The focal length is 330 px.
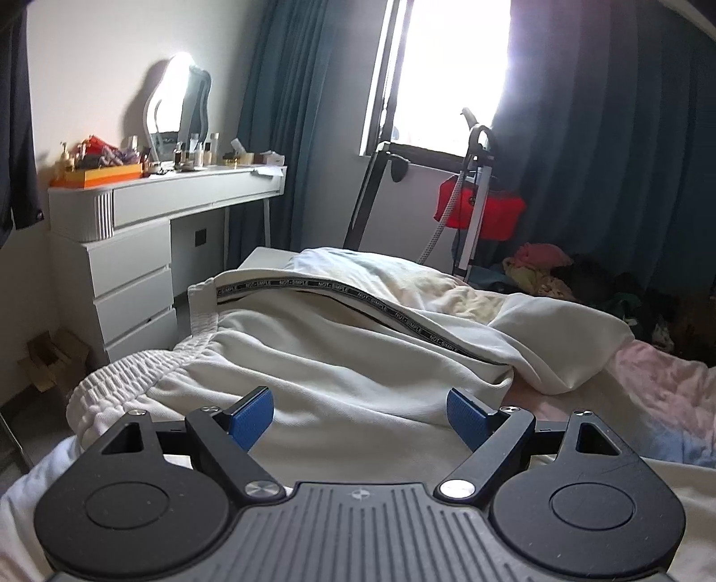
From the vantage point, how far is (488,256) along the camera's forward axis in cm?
149.0

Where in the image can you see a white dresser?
(134,251)

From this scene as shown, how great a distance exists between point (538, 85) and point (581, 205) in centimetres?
65.8

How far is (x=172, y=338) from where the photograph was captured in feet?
3.925

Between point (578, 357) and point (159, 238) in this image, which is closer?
point (578, 357)

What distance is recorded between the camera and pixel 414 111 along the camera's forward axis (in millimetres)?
1626

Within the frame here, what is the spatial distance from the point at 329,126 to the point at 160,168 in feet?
3.437

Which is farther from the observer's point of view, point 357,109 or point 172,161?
point 357,109

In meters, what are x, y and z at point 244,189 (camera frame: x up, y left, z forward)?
(0.560, 0.530, 1.393)

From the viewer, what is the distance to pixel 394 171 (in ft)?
5.494

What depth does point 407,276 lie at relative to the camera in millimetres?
632

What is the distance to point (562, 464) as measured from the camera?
61 millimetres

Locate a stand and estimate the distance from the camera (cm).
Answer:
(479,211), 112.9 cm

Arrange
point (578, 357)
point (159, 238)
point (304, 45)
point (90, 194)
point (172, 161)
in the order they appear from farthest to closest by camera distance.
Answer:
point (304, 45)
point (172, 161)
point (159, 238)
point (90, 194)
point (578, 357)

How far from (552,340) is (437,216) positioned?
1073mm

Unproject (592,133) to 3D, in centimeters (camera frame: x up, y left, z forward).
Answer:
(90.3, -117.6, 120.3)

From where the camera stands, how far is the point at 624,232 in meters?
1.296

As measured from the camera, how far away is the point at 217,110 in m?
1.488

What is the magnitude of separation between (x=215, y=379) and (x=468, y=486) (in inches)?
9.73
